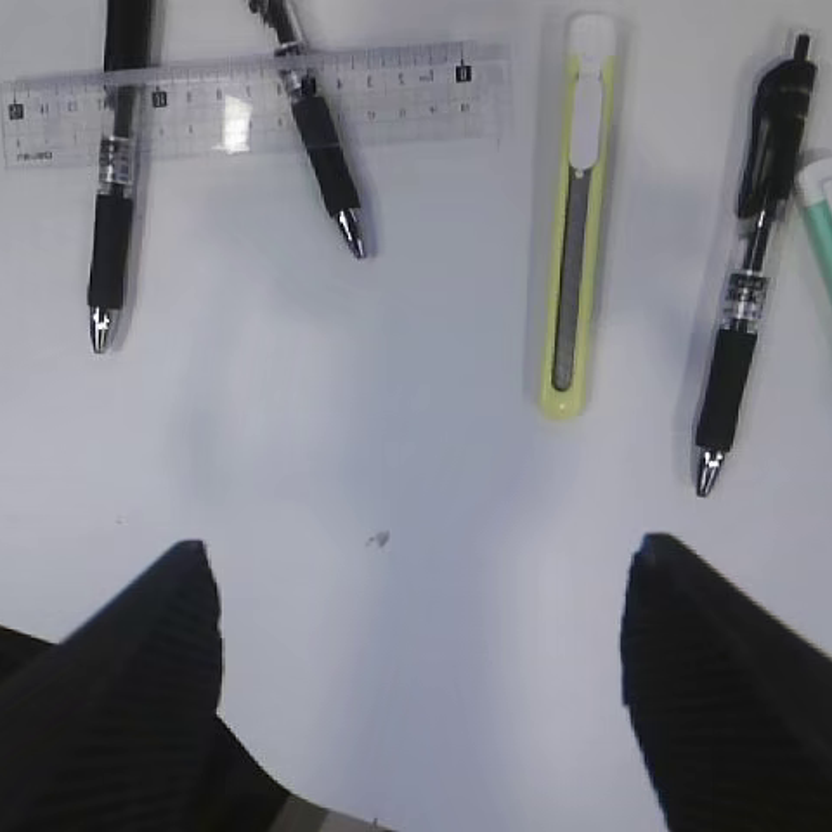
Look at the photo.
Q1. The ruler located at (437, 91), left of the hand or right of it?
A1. Right, judging by the image.

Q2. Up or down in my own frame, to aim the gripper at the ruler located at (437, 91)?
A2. Go up.

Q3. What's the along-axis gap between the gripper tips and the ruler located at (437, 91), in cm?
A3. Still 18.5 centimeters.

